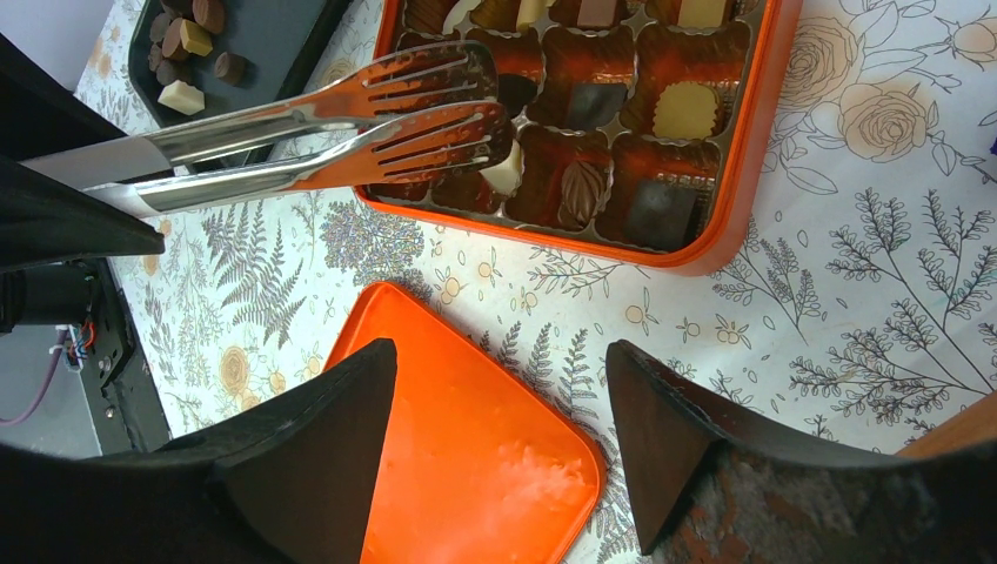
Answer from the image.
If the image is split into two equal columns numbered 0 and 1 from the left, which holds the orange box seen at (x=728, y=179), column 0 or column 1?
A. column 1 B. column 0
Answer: A
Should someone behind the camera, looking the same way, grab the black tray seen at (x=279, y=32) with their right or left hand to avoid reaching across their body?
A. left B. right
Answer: A
